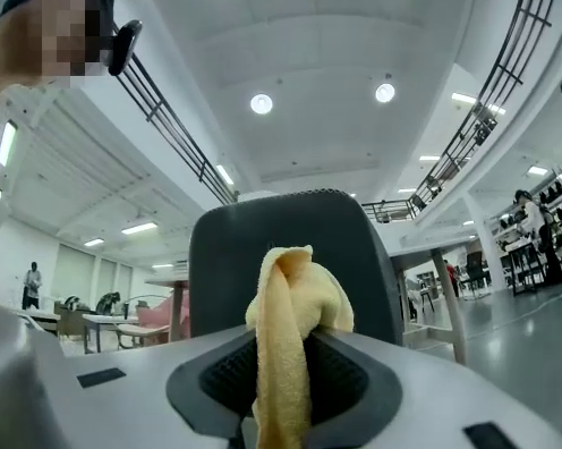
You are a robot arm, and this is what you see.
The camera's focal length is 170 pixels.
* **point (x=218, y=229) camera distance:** 286 millimeters
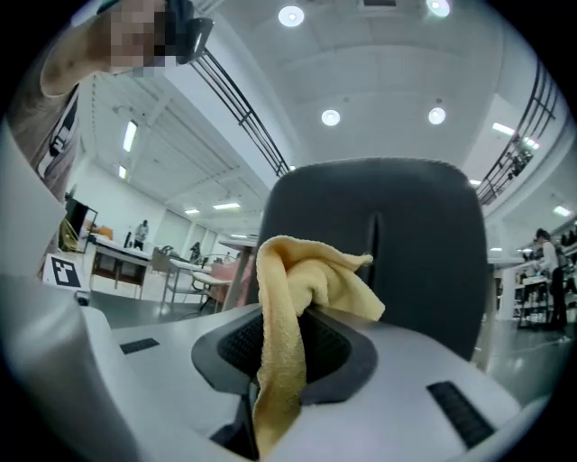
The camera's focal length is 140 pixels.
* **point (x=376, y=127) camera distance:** 3558 millimeters
